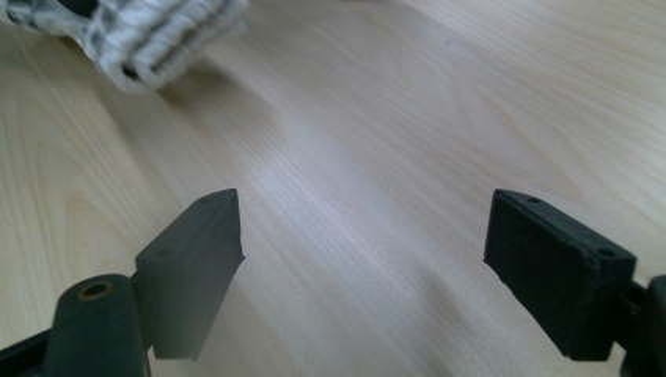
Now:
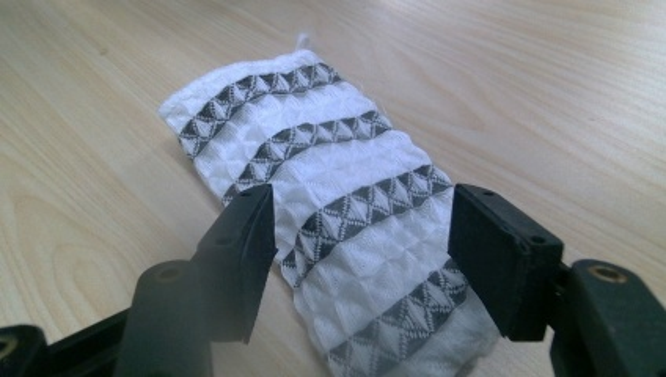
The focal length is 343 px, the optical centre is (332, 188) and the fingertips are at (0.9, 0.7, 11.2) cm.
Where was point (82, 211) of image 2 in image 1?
[133, 226]
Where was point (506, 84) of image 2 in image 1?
[605, 148]
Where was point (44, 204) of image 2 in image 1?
[96, 212]
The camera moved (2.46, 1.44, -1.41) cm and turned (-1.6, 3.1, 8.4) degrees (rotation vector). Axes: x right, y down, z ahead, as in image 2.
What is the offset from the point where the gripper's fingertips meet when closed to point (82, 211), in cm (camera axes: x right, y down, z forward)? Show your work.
In image 1: (133, 226)
Lens distortion: small
Corrected for the turn = (133, 226) rotated by (1.6, -3.1, -8.4) degrees = (116, 248)
Shift in y = 248 - 211 = 37 px
Pixels from centre = 248 - 188 = 60 px
Depth = (focal length · move down - pixels from centre · move ahead) / shift = (343 · 1.44 - 60 · (-1.41)) / 37 = (493.92 - (-84.6)) / 37 = 578.52 / 37 = 15.6 cm
Right of the camera = (x - centre x) · depth / focal length = (82 - 332) · 15.6 / 343 = -11.4 cm
Down from the camera = (y - centre y) · depth / focal length = (211 - 188) · 15.6 / 343 = 1.0 cm
Offset = (right, down, depth) - fingertips = (-11.4, 1.0, 15.6) - (0.9, 0.7, 11.2) = (-12.3, 0.3, 4.4) cm
If I closed now, would that point be between the fingertips? no
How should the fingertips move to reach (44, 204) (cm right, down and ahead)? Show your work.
In image 1: (96, 212)
Lens distortion: small
Corrected for the turn = (96, 212) rotated by (1.6, -3.1, -8.4) degrees = (74, 240)
Shift in y = 240 - 204 = 36 px
Pixels from centre = 240 - 188 = 52 px
Depth = (focal length · move down - pixels from centre · move ahead) / shift = (343 · 1.44 - 52 · (-1.41)) / 36 = (493.92 - (-73.32)) / 36 = 567.24 / 36 = 15.8 cm
Right of the camera = (x - centre x) · depth / focal length = (44 - 332) · 15.8 / 343 = -13.3 cm
Down from the camera = (y - centre y) · depth / focal length = (204 - 188) · 15.8 / 343 = 0.7 cm
Offset = (right, down, depth) - fingertips = (-13.3, 0.7, 15.8) - (0.9, 0.7, 11.2) = (-14.2, 0.0, 4.6) cm
If I closed now, would that point be between the fingertips? no
